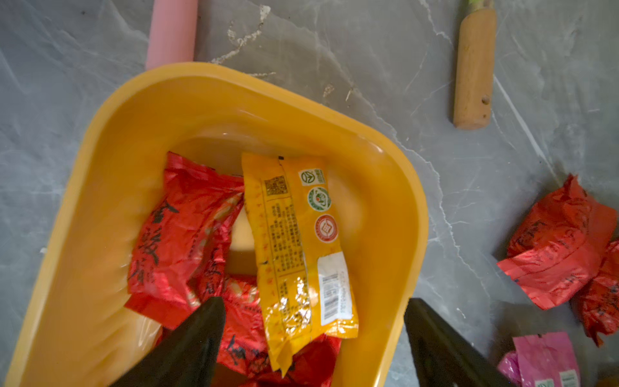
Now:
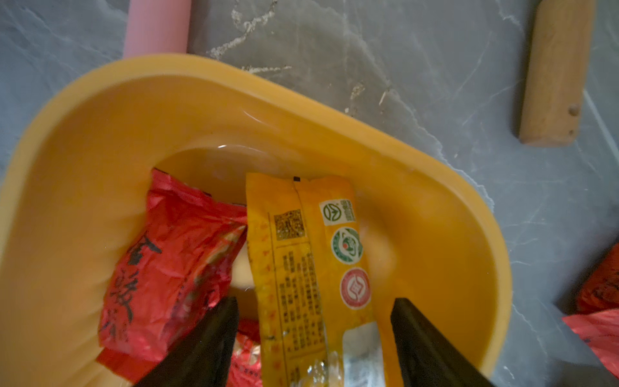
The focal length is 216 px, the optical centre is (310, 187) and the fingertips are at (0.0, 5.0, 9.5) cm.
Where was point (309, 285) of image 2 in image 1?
[292, 226]
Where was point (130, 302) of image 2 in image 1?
[155, 251]
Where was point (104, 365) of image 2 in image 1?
[131, 309]
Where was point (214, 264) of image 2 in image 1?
[220, 220]
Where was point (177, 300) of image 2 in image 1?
[193, 245]
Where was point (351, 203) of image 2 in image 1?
[323, 171]
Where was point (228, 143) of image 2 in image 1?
[227, 132]
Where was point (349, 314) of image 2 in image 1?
[321, 246]
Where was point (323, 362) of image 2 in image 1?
[304, 280]
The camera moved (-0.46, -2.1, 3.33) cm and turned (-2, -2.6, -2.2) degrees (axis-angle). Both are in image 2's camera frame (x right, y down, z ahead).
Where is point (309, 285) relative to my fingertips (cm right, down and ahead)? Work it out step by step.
Same point in image 1: (292, 226)
Lens distortion: small
Without the rotation = (292, 226) rotated by (2, 2.6, 2.2) degrees = (301, 218)
Shift in y = 218 - 285 = -67 px
Pixels from centre = 218 - 187 = 31 px
Depth = (focal length * move down - pixels from centre * move ahead) / shift = (216 * (-2.1) - 31 * 3.33) / (-67) = (-453.6 - 103.23) / (-67) = -556.83 / (-67) = 8.3 cm
Right of the camera: about 0.0 cm
Down from the camera: about 3.5 cm
Offset = (right, down, depth) - fingertips = (0.0, 3.5, 8.3) - (0.0, 5.0, 9.5) = (0.0, -1.5, -1.2) cm
If I closed now, would that point be between the fingertips? no
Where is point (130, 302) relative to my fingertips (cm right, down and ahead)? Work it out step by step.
Same point in image 1: (155, 251)
Lens distortion: small
Without the rotation = (155, 251) rotated by (2, 2.6, 2.2) degrees = (169, 236)
Shift in y = 236 - 302 = -66 px
Pixels from centre = 236 - 187 = 49 px
Depth = (focal length * move down - pixels from centre * move ahead) / shift = (216 * (-2.1) - 49 * 3.33) / (-66) = (-453.6 - 163.17) / (-66) = -616.77 / (-66) = 9.3 cm
Right of the camera: about -7.8 cm
Down from the camera: about 4.7 cm
Offset = (right, down, depth) - fingertips = (-7.8, 4.7, 9.3) - (0.0, 5.0, 9.5) = (-7.8, -0.3, -0.2) cm
If I closed now, would that point be between the fingertips? no
